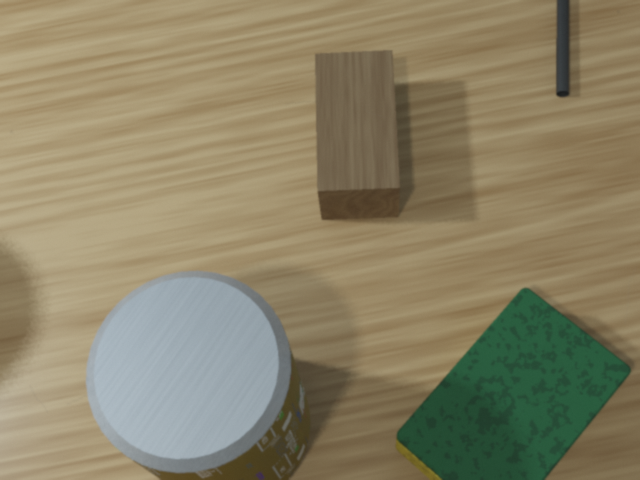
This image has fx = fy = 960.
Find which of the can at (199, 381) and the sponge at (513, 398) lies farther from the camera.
the sponge
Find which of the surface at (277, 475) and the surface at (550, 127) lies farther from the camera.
the surface at (550, 127)
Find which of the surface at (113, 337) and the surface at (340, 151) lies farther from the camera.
the surface at (340, 151)
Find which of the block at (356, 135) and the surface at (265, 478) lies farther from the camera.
the block at (356, 135)
